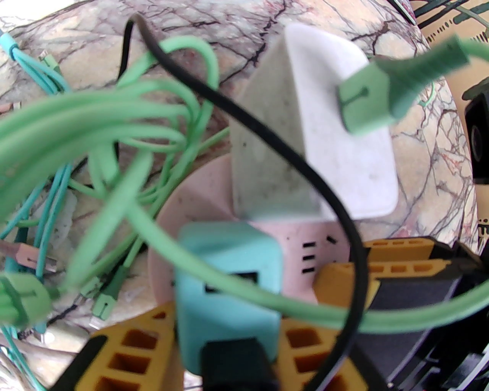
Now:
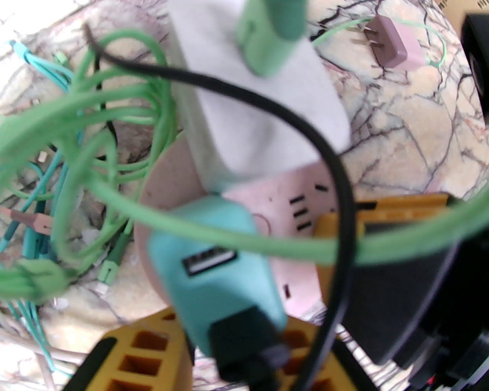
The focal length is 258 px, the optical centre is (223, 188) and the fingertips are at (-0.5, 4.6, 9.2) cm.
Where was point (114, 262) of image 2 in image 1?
[111, 296]
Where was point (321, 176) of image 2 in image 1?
[335, 230]
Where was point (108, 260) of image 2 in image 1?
[104, 294]
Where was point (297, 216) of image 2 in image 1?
[305, 259]
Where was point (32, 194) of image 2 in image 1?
[13, 219]
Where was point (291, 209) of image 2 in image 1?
[302, 251]
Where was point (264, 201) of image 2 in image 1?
[283, 239]
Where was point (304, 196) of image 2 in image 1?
[316, 243]
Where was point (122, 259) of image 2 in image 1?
[118, 295]
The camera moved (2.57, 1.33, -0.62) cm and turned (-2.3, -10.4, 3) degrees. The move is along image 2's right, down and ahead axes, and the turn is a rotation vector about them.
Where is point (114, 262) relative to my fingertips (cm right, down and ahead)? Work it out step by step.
Match in image 1: (111, 296)
Lens distortion: small
Without the rotation = (111, 296) rotated by (2.3, 10.4, -3) degrees = (169, 282)
Parallax in x = 169 - 114 = 55 px
Pixels from centre = 169 - 223 = -54 px
Depth = (focal length * move right - pixels from centre * move ahead) / parallax = (258 * 2.57 - (-54) * (-0.62)) / 55 = (663.06 - 33.48) / 55 = 629.58 / 55 = 11.4 cm
Right of the camera: about -5.4 cm
Down from the camera: about 3.7 cm
From the fingertips = (right, down, depth) - fingertips = (-5.4, 3.7, 11.4) - (-0.5, 4.6, 9.2) = (-4.9, -0.9, 2.2) cm
If I closed now, would that point be between the fingertips? no
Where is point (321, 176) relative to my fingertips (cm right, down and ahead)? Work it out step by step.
Match in image 1: (335, 230)
Lens distortion: small
Without the rotation = (335, 230) rotated by (2.3, 10.4, -3) degrees = (397, 215)
Parallax in x = 397 - 321 = 76 px
Pixels from centre = 397 - 223 = 174 px
Depth = (focal length * move right - pixels from centre * move ahead) / parallax = (258 * 2.57 - 174 * (-0.62)) / 76 = (663.06 - (-107.88)) / 76 = 770.94 / 76 = 10.1 cm
Right of the camera: about 4.1 cm
Down from the camera: about -0.5 cm
From the fingertips = (right, down, depth) - fingertips = (4.1, -0.5, 10.1) - (-0.5, 4.6, 9.2) = (4.6, -5.1, 0.9) cm
If I closed now, would that point be between the fingertips? no
